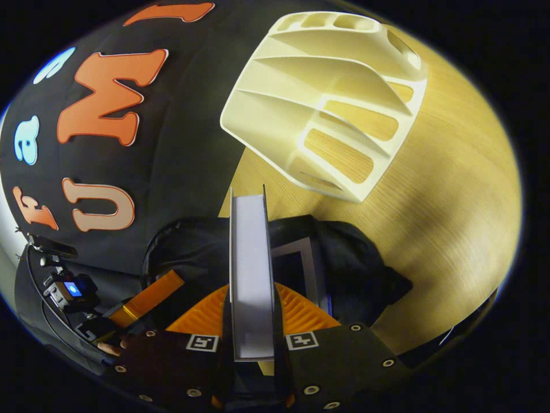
pixel <288, 304> distance from lens (mm) ... 106
depth reading for pixel <246, 90> (mm) ... 255
measured depth of the schoolbag located at <348, 263> (mm) ... 220
pixel <237, 145> camera range (mm) ... 616
pixel <218, 166> vs pixel <238, 251> farther ... pixel <218, 166>
